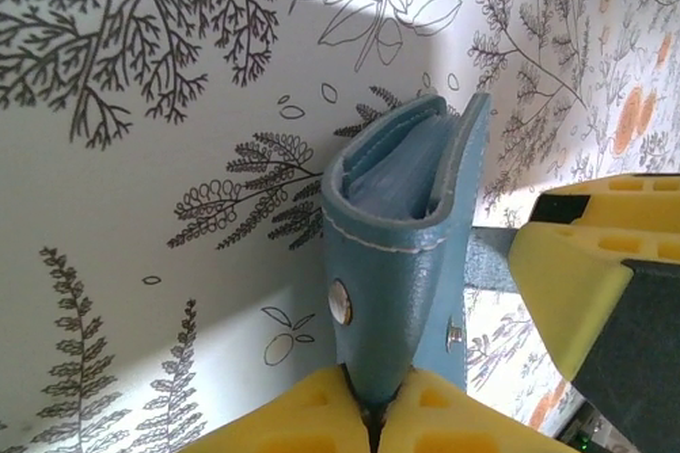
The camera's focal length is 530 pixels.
shift to point the gripper at the card holder seen at x=392, y=248 (cm; use signs: + is right and up) = (0.2, 3.7)
